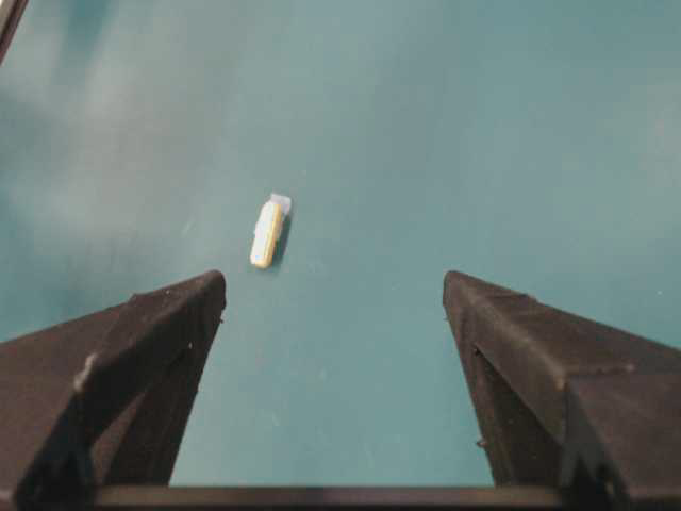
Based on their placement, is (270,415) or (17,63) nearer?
(270,415)

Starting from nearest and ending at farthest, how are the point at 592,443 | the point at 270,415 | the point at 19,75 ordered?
1. the point at 592,443
2. the point at 270,415
3. the point at 19,75

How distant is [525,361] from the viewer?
10.2 centimetres

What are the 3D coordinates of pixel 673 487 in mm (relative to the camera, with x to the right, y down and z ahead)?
(37, 24, 76)

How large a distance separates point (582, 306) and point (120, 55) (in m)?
0.22

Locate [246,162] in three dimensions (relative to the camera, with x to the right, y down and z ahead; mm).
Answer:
(-37, -43, 288)

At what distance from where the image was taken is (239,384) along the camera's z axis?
0.27 metres

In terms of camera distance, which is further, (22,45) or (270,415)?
(22,45)

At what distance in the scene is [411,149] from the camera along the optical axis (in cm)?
28.5

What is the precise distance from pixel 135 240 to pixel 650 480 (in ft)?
0.79

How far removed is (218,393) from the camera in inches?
10.50

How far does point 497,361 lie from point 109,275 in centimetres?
20.2

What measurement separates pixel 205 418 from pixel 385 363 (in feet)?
0.24

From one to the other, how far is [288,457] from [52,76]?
192mm

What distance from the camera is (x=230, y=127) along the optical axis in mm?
292

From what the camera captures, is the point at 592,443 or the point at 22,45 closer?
the point at 592,443

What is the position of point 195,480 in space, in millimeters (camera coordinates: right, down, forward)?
(-53, 81, 260)

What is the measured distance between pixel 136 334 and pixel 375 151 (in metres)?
0.19

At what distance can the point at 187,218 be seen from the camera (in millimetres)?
284

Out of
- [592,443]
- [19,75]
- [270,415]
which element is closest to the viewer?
[592,443]

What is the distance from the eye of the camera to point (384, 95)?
0.29 meters

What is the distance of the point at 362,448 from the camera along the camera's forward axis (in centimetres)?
25.8

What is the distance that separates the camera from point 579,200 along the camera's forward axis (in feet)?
0.90
